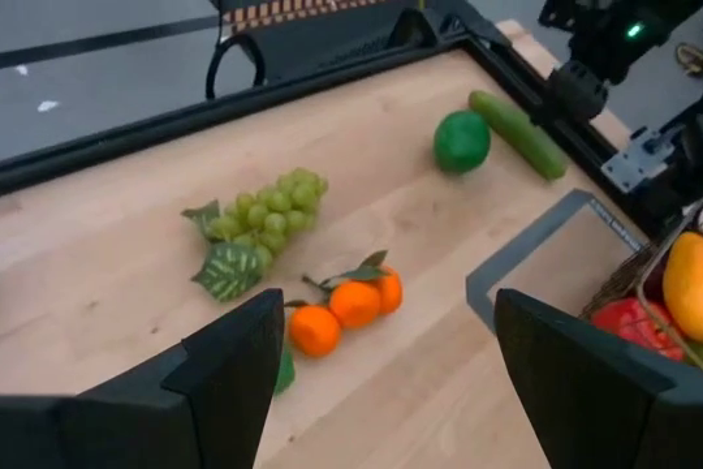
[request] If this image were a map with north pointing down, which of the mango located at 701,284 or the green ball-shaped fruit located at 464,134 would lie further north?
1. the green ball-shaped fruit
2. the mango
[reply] 2
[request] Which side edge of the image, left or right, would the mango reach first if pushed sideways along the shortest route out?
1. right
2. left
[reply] 1
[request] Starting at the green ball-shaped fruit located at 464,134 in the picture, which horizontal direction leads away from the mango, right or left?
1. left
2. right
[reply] 1
